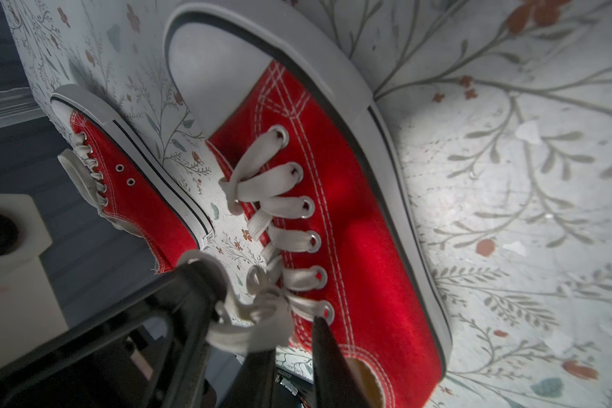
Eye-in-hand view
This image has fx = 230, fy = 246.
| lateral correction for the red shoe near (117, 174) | 20.4 centimetres left. |
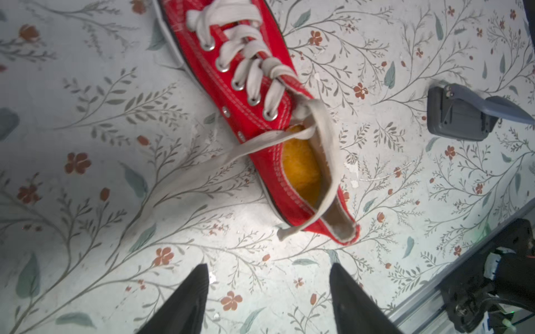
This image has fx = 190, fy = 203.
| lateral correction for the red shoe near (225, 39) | 2.8 centimetres left. |
